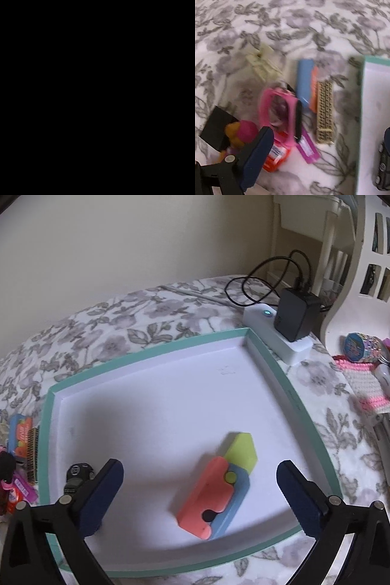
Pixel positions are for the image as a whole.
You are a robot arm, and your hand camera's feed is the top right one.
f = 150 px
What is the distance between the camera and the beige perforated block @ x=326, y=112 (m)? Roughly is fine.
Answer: about 0.18 m
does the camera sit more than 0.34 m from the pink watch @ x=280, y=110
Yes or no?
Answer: no
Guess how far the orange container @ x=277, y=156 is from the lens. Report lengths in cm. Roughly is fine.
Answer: about 16 cm
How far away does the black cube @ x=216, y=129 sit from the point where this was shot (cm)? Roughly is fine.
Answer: about 17 cm
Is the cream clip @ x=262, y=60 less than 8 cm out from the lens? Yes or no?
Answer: no
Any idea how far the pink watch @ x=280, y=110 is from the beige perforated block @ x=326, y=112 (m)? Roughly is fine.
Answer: about 0.06 m
